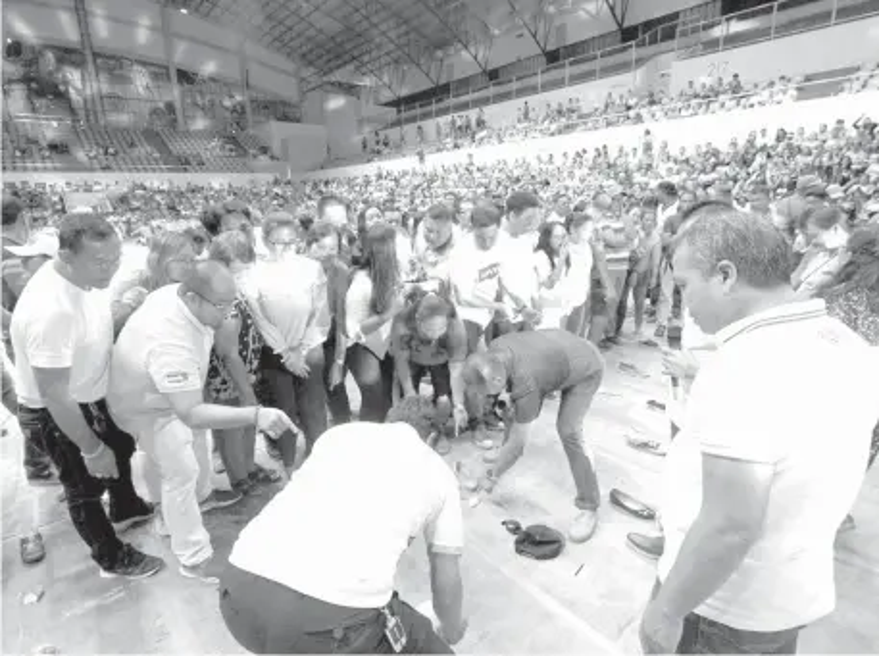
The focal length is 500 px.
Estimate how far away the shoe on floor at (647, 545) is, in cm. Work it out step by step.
Edges: (627, 539), (663, 543)
Actual size parallel to the image plane ≈ 18.4 cm
Apparent size = √((663 − 627)² + (543 − 539)²) = 36 px
Distance = focal length × actual size ÷ apparent size = 500 × 18.4 ÷ 36 = 255.6 cm
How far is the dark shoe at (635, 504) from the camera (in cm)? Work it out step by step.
Edges: (609, 493), (655, 518)
Actual size parallel to the image plane ≈ 29.7 cm
Apparent size = √((655 − 609)² + (518 − 493)²) = 52 px
Distance = focal length × actual size ÷ apparent size = 500 × 29.7 ÷ 52 = 285.6 cm
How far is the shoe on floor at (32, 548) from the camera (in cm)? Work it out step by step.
Edges: (32, 533), (32, 565)
Actual size parallel to the image plane ≈ 16.4 cm
Apparent size = 565 − 533 = 32 px
Distance = focal length × actual size ÷ apparent size = 500 × 16.4 ÷ 32 = 256.2 cm
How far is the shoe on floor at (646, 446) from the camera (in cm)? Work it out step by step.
Edges: (626, 442), (666, 450)
Actual size parallel to the image plane ≈ 28.7 cm
Apparent size = √((666 − 626)² + (450 − 442)²) = 41 px
Distance = focal length × actual size ÷ apparent size = 500 × 28.7 ÷ 41 = 350.0 cm
